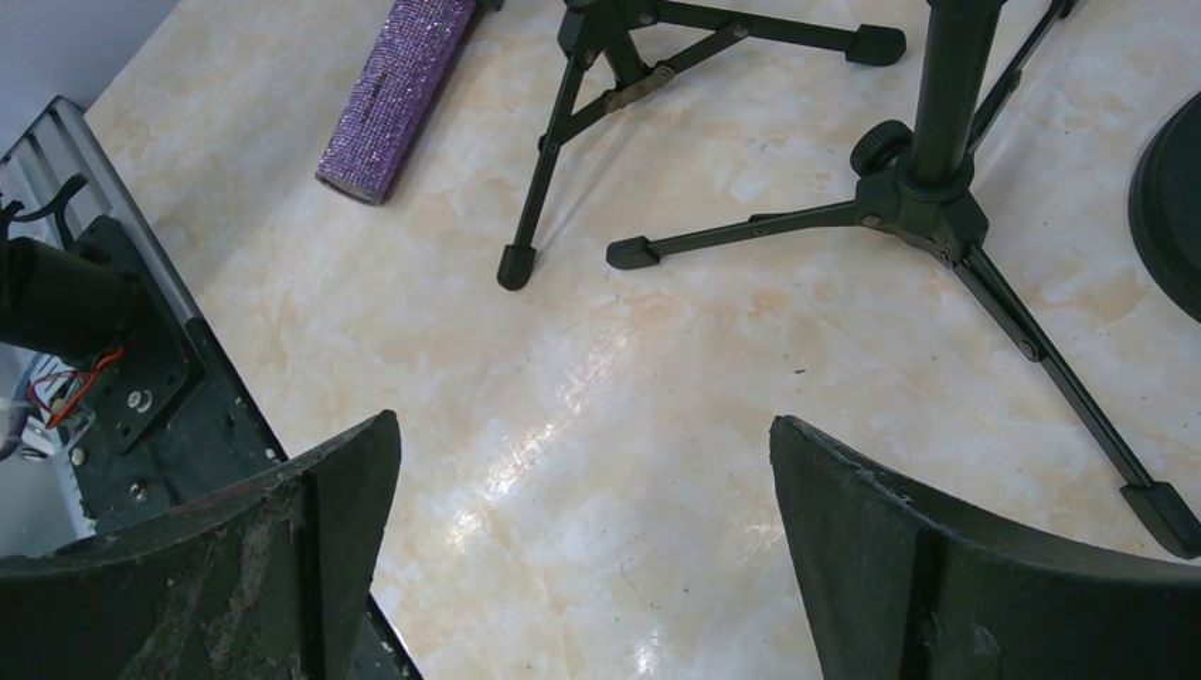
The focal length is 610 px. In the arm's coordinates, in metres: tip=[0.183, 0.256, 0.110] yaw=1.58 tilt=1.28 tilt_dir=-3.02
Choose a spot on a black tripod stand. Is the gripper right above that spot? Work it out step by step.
Black tripod stand: pixel (915, 204)
Where the gripper would land: (685, 490)
Error right in the image ≈ 0.091 m
Error up in the image ≈ 0.077 m
Image right, in the arm's axes = (cos(yaw), sin(yaw)) = (cos(1.58), sin(1.58)) = (-0.009, 1.000)
Image up, in the arm's axes = (-sin(yaw), cos(yaw)) = (-1.000, -0.009)
Move = error right × image right + error up × image up = 0.091 × (-0.009, 1.000) + 0.077 × (-1.000, -0.009) = (-0.078, 0.090) m
Goal = tip + move = (0.183, 0.256) + (-0.078, 0.090) = (0.105, 0.346) m
Length of the move = √((-0.078)² + 0.090²) = 0.119 m
Lined up (within 0.02 m)? 0.119 ≥ 0.02, so no
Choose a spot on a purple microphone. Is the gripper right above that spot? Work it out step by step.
Purple microphone: pixel (422, 31)
Where the gripper would land: (685, 490)
Error right in the image ≈ -0.125 m
Error up in the image ≈ 0.252 m
Image right, in the arm's axes = (cos(yaw), sin(yaw)) = (cos(1.58), sin(1.58)) = (-0.009, 1.000)
Image up, in the arm's axes = (-sin(yaw), cos(yaw)) = (-1.000, -0.009)
Move = error right × image right + error up × image up = -0.125 × (-0.009, 1.000) + 0.252 × (-1.000, -0.009) = (-0.251, -0.127) m
Goal = tip + move = (0.183, 0.256) + (-0.251, -0.127) = (-0.068, 0.129) m
Length of the move = √((-0.251)² + (-0.127)²) = 0.281 m
Lined up (within 0.02 m)? 0.281 ≥ 0.02, so no
